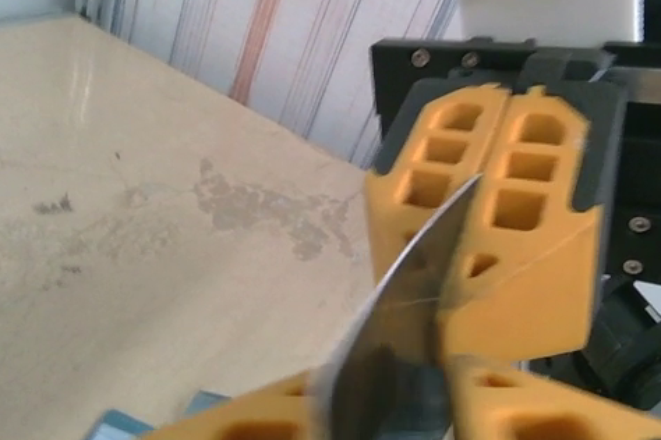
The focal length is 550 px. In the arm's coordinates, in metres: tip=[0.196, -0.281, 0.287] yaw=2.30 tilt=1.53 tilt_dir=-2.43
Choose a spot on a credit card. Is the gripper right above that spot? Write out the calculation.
Credit card: pixel (396, 332)
Where the gripper would land: (397, 379)
Offset right in the image: about -0.004 m
Offset up in the image: about 0.001 m
Image right, in the arm's axes = (cos(yaw), sin(yaw)) = (cos(2.30), sin(2.30)) = (-0.666, 0.746)
Image up, in the arm's axes = (-sin(yaw), cos(yaw)) = (-0.746, -0.666)
Move = offset right * image right + offset up * image up = -0.004 * (-0.666, 0.746) + 0.001 * (-0.746, -0.666) = (0.002, -0.004) m
New position = tip + move = (0.196, -0.281) + (0.002, -0.004) = (0.198, -0.285) m
Distance to move = sqrt(0.002^2 + (-0.004)^2) = 0.004 m
Lined up (within 0.02 m)? 0.004 < 0.02, so yes
